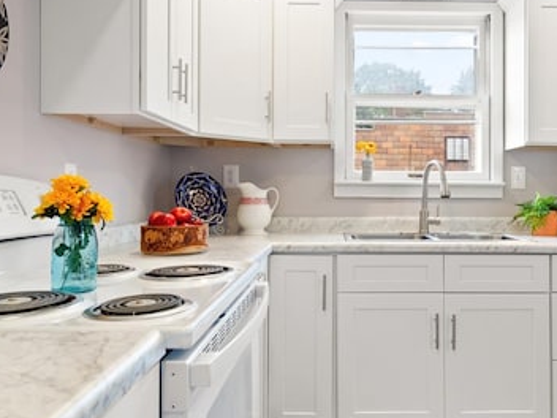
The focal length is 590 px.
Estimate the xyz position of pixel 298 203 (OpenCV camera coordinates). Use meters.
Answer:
(0.11, -0.03, 3.20)

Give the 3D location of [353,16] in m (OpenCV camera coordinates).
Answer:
(0.42, -1.09, 3.28)

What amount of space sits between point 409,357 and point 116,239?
1334mm

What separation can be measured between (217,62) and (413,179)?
51.3 inches

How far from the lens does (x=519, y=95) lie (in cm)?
296

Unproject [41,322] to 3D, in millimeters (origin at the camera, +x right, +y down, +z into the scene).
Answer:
(-404, 192, 994)

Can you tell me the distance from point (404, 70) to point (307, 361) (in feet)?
5.75

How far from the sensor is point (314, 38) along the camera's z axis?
113 inches

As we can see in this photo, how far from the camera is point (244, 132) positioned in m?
2.73

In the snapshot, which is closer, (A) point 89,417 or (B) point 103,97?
(A) point 89,417

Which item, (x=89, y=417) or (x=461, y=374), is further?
(x=461, y=374)

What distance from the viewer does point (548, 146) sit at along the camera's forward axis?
2.98m

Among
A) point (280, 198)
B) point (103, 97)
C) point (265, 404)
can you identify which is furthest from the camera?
point (280, 198)

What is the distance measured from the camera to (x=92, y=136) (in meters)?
2.17

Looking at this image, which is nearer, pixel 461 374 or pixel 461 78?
pixel 461 374

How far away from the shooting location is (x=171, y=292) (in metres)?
1.32

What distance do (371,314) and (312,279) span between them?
0.96ft

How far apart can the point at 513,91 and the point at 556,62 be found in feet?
0.79

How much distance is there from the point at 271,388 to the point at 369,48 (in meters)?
1.94

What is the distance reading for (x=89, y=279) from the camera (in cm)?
129

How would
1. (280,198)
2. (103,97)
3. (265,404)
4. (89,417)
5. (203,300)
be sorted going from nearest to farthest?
(89,417)
(203,300)
(103,97)
(265,404)
(280,198)

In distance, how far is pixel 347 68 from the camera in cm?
329

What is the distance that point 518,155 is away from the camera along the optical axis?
3.21m
